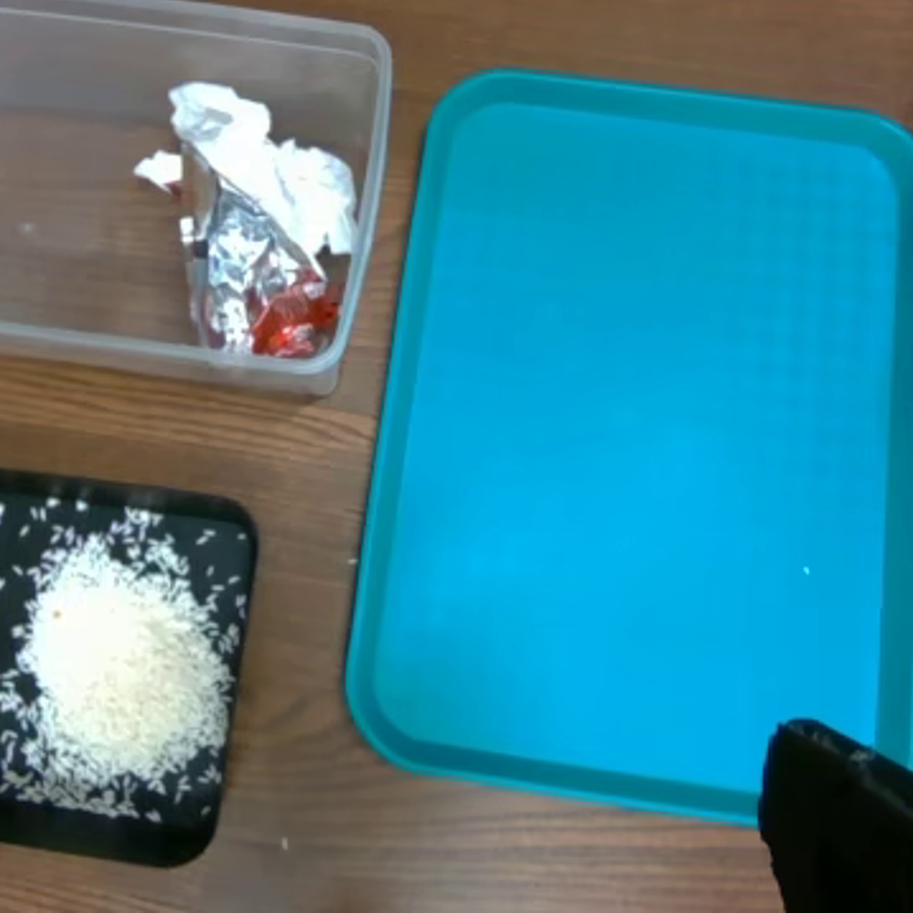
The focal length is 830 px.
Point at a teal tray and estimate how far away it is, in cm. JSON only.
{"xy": [639, 593], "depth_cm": 45.8}
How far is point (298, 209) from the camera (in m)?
0.47
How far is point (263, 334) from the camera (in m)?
0.47
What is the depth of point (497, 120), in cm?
51.0
